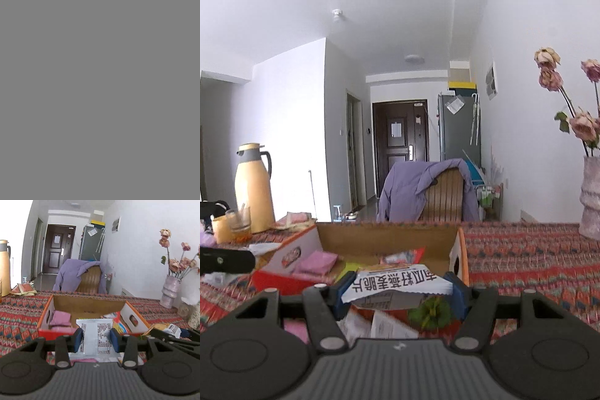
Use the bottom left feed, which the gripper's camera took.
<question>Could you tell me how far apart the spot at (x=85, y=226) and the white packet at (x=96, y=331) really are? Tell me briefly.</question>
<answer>They're about 3.16 meters apart.</answer>
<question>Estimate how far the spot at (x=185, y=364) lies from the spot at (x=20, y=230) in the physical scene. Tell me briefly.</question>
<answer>The distance is about 2.99 meters.</answer>
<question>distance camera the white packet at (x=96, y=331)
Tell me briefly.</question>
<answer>Roughly 0.14 meters.</answer>
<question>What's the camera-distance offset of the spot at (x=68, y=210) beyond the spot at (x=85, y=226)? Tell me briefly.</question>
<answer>By about 0.57 meters.</answer>
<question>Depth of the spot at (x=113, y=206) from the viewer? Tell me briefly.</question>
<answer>Around 2.14 meters.</answer>
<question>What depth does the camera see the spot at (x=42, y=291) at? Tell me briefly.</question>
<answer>It's roughly 0.62 meters from the lens.</answer>
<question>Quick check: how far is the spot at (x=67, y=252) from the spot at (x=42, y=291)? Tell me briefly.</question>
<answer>The distance is about 4.18 meters.</answer>
